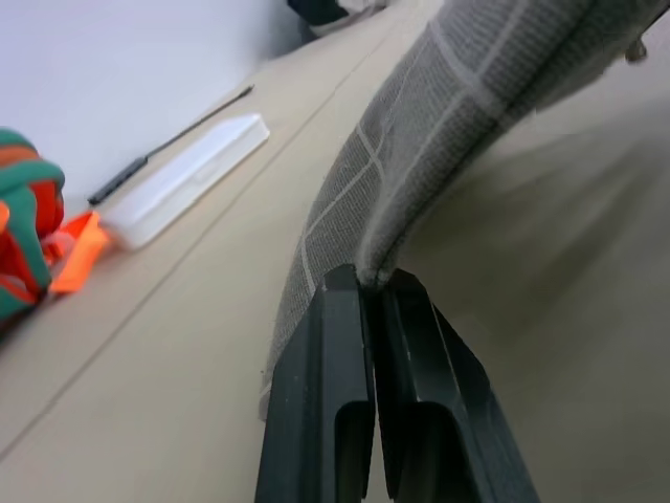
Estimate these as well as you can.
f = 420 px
Give me the depth of the spot at (240, 186). In mm, please. Tell me briefly.
Answer:
370 millimeters.
Let me know the depth of the spot at (150, 285). In mm, please. Tell me briefly.
Answer:
301 millimeters.
Depth estimate for the spot at (494, 190), please. In mm, please. Tell me briefly.
Answer:
Maybe 197 millimeters.
